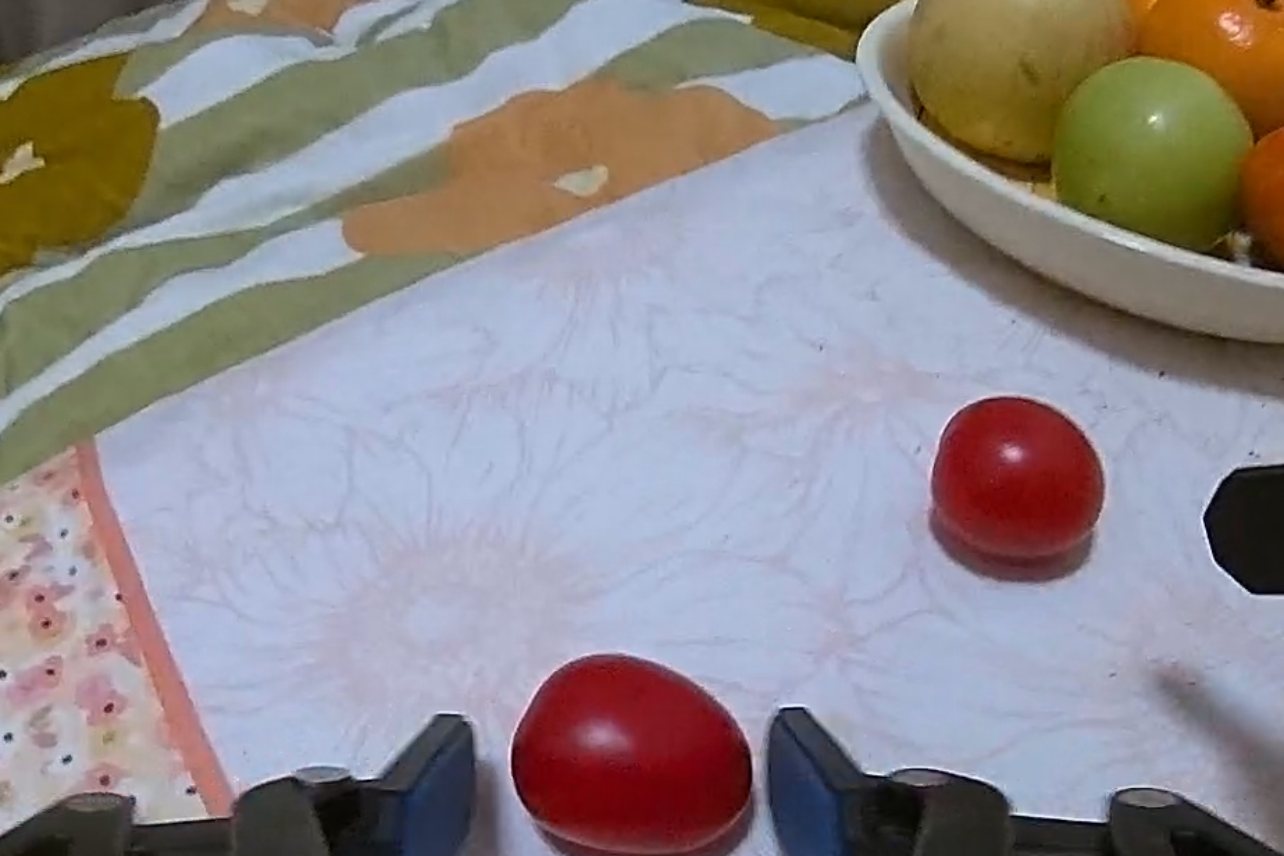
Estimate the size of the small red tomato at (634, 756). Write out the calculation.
Physical size ≈ 3.4 cm
Edges: (514, 733), (750, 780)
Size in the image = √((750 − 514)² + (780 − 733)²) = 241 px
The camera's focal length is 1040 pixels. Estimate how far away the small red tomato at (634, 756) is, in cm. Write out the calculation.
Depth = focal length × physical size / size in the image = 1040 × 3.4 / 241 = 14.7 cm
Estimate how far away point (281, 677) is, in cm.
18.5
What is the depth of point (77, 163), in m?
0.687
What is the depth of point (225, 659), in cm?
18.9
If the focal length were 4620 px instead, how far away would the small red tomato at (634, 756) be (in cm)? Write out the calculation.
Depth = focal length × physical size / size in the image = 4620 × 3.4 / 241 = 65.2 cm
